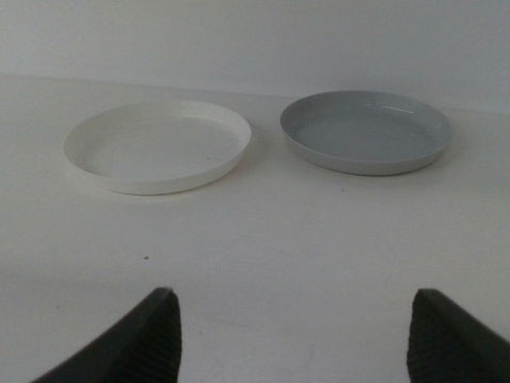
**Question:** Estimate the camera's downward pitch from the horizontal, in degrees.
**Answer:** 33

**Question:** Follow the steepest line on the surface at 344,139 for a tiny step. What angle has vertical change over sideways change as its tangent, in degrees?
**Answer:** 0

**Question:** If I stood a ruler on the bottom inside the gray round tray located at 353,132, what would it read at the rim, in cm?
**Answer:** 1.7

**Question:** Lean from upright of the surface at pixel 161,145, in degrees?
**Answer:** 89

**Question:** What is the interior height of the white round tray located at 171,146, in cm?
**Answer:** 1.4

